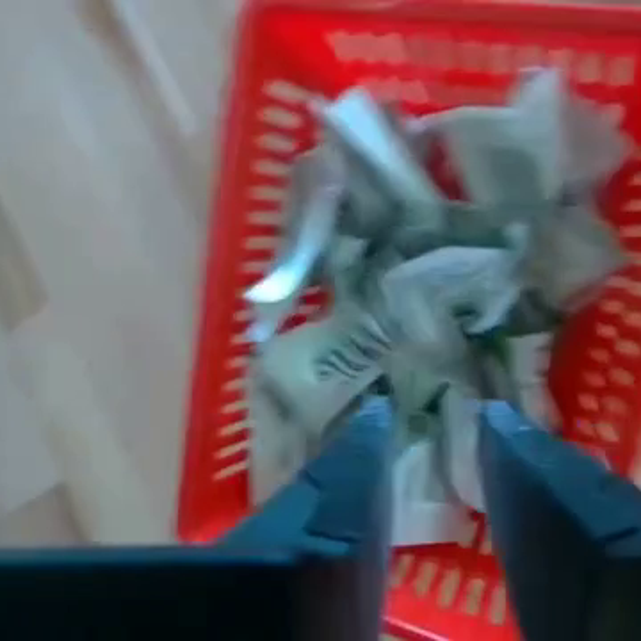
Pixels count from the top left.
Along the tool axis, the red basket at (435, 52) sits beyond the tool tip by 0.06 metres.
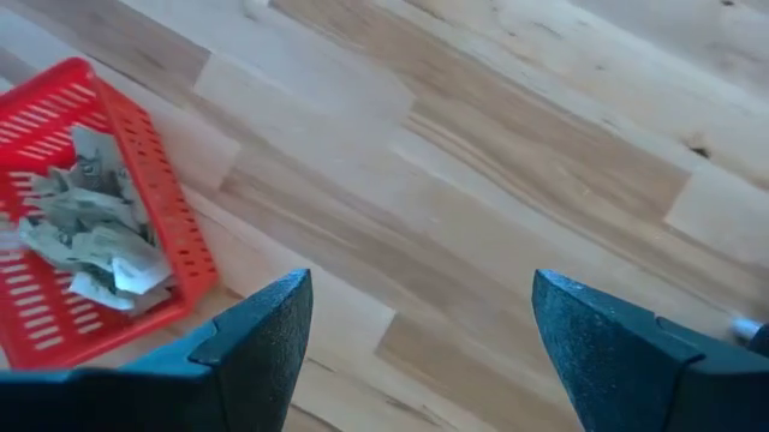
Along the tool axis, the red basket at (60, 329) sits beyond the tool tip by 0.11 metres.
